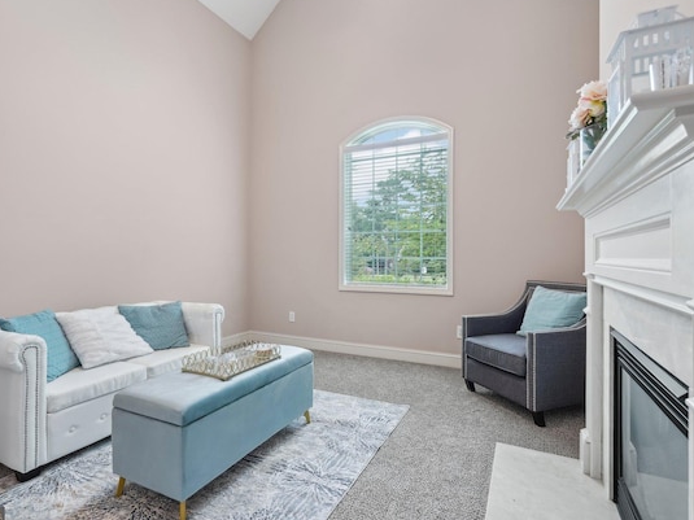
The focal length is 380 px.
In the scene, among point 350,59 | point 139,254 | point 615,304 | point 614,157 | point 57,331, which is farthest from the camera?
point 350,59

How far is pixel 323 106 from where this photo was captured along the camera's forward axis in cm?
438

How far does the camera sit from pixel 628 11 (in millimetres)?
1569

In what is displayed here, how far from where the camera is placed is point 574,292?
3.01 metres

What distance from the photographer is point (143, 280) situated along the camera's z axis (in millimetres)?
3506

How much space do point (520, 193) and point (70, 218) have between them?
382 centimetres

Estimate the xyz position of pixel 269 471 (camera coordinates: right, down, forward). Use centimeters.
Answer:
(-41, 109, 197)

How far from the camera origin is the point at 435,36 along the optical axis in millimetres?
3817

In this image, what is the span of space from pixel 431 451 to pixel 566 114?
2.98 meters

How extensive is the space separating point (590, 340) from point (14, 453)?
293cm

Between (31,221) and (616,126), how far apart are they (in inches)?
135

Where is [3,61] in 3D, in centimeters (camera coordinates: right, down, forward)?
(-235, -136, 252)

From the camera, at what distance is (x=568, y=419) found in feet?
8.70

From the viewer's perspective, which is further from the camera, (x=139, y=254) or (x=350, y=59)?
(x=350, y=59)

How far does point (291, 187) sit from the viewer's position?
456cm

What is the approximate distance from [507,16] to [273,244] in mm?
3360

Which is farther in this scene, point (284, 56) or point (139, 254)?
point (284, 56)

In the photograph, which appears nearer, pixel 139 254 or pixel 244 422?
pixel 244 422

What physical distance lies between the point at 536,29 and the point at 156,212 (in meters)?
3.90

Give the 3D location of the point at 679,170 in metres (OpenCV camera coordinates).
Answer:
(0.74, -0.20, 0.86)

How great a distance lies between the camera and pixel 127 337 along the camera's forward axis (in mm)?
2651

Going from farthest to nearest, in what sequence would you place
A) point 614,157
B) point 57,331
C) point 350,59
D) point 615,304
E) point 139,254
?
point 350,59, point 139,254, point 57,331, point 615,304, point 614,157

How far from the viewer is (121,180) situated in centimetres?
331
